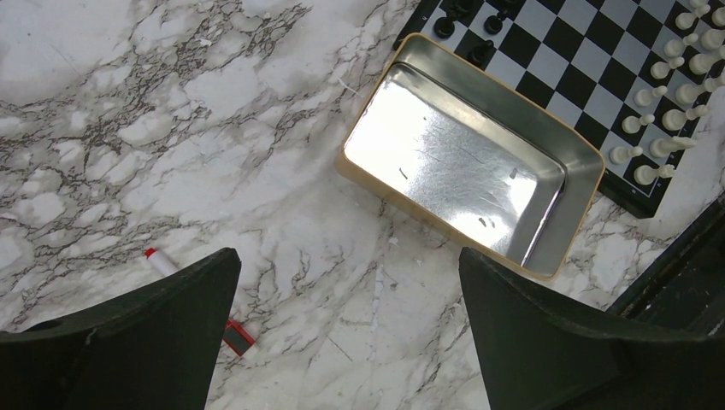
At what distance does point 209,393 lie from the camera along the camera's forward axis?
27.7 centimetres

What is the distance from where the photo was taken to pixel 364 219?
30.7 centimetres

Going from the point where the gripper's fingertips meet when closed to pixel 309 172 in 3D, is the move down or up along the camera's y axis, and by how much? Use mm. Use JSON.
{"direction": "up", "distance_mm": 49}

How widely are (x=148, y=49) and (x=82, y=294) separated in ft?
0.632

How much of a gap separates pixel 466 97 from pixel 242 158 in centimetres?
19.6

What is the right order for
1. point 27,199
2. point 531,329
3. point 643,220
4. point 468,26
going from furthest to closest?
1. point 643,220
2. point 468,26
3. point 27,199
4. point 531,329

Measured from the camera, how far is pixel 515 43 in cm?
32.6

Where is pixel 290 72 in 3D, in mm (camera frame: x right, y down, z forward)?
(-63, -114, 307)

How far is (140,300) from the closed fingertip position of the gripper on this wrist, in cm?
7.6

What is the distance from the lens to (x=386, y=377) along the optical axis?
0.300 metres

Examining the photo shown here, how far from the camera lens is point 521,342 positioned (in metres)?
0.092

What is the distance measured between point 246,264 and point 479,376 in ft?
0.706

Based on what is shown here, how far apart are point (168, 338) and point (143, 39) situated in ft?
0.939

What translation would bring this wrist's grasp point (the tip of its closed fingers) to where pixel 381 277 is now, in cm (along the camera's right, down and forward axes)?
(2.0, 3.7, 15.7)

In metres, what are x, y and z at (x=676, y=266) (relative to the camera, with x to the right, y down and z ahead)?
(0.302, 0.055, 0.356)

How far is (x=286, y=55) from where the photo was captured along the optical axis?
308 mm

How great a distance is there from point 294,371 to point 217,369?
0.058 m

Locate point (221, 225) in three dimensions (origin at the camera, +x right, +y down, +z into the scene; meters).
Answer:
(-0.112, 0.012, 0.288)

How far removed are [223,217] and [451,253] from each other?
190 mm

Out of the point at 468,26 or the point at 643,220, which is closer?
the point at 468,26

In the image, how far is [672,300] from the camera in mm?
351

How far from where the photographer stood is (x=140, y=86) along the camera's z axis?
0.287 meters

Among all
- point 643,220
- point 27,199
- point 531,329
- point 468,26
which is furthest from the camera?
point 643,220

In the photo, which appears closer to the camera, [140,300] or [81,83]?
[140,300]

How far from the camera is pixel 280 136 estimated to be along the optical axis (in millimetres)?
301

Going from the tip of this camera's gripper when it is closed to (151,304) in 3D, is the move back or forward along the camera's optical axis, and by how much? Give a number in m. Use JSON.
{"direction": "back", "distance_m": 0.061}

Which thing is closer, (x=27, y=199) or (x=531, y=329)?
(x=531, y=329)
